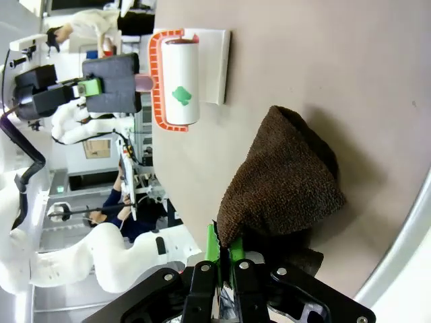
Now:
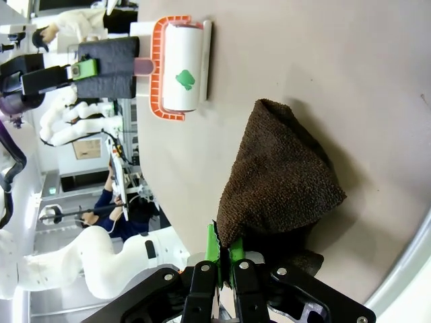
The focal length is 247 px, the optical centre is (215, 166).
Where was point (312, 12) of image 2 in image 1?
[325, 26]
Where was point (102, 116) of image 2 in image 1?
[113, 116]
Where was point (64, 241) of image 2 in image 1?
[71, 239]
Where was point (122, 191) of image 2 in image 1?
[131, 191]
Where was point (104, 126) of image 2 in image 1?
[115, 127]
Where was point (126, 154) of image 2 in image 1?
[136, 155]
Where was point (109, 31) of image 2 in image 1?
[123, 33]
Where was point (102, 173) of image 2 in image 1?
[110, 173]
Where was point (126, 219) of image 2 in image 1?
[135, 219]
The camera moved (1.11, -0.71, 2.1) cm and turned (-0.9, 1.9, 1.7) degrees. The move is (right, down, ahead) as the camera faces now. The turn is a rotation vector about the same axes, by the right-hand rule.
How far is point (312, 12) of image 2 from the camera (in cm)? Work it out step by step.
Match in image 1: (325, 26)
Lens distortion: too large to triangulate
Estimated depth: about 15.2 cm
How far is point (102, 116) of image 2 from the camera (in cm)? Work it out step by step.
Match in image 1: (113, 116)
Lens distortion: too large to triangulate
Estimated depth: about 203.7 cm
